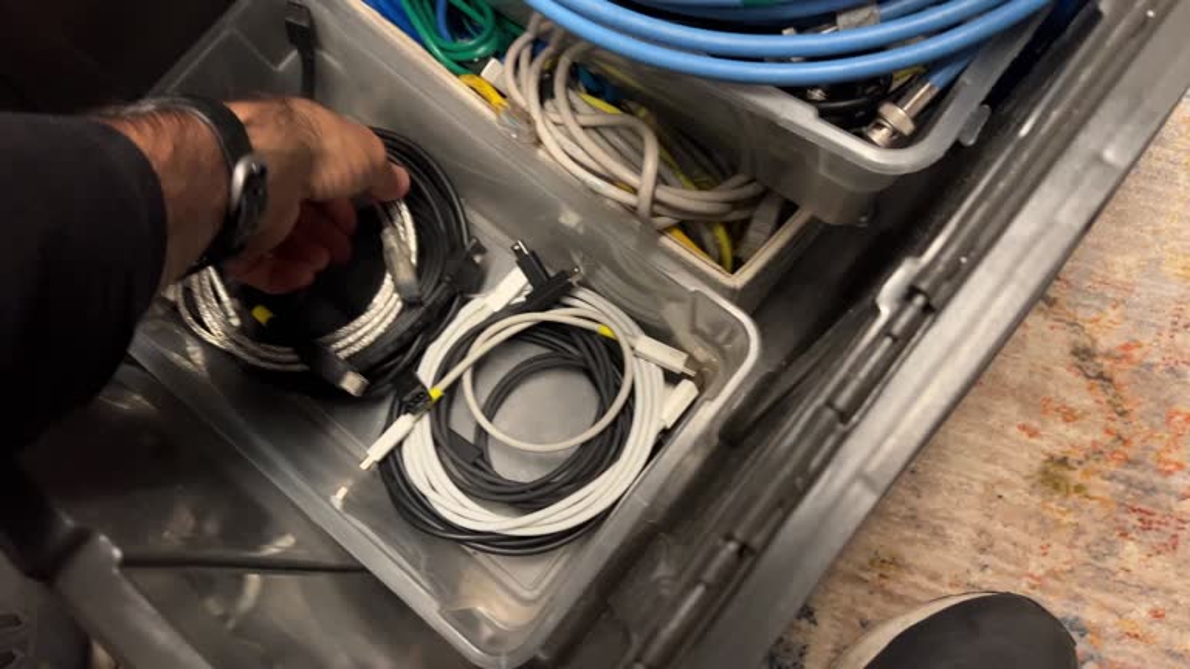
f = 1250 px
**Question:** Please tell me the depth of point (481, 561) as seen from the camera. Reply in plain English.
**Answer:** Point (481, 561) sits 82.0 centimeters from the camera.

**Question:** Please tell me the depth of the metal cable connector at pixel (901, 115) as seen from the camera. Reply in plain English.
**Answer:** The metal cable connector at pixel (901, 115) sits 64.8 centimeters from the camera.

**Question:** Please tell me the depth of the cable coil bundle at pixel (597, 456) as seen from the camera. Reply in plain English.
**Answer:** The cable coil bundle at pixel (597, 456) sits 79.3 centimeters from the camera.

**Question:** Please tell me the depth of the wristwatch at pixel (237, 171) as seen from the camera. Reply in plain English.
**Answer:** The wristwatch at pixel (237, 171) sits 60.6 centimeters from the camera.

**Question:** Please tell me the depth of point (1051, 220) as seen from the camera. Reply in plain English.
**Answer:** Point (1051, 220) sits 54.4 centimeters from the camera.

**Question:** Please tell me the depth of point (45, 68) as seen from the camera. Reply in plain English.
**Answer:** Point (45, 68) sits 79.9 centimeters from the camera.

